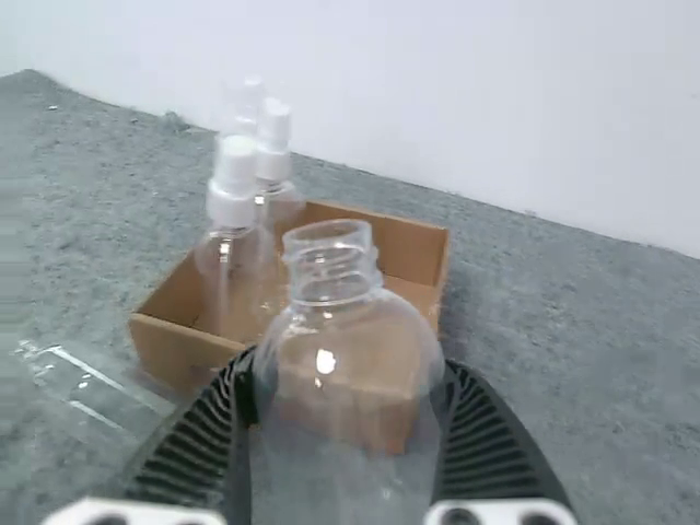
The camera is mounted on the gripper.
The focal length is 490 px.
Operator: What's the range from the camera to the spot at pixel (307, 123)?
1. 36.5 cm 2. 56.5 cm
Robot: 2. 56.5 cm
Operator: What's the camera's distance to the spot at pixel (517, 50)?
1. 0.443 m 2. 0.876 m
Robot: 1. 0.443 m
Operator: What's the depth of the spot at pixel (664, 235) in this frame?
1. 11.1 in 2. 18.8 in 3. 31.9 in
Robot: 2. 18.8 in
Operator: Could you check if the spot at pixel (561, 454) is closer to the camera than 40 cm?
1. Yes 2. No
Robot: 1. Yes
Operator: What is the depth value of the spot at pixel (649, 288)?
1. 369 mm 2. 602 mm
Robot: 1. 369 mm
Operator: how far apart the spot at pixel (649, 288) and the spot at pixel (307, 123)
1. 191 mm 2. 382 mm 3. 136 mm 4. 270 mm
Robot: 2. 382 mm
